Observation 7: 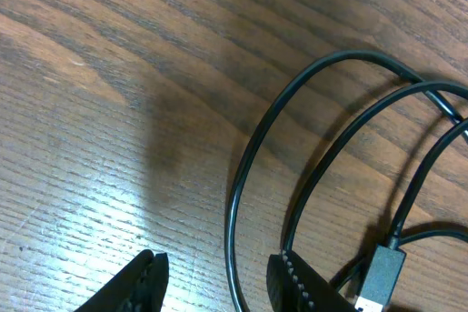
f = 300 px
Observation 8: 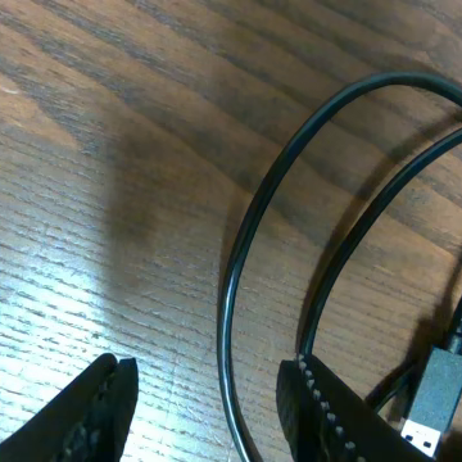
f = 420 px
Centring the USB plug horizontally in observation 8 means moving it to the left.
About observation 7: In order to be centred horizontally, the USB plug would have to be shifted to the left.
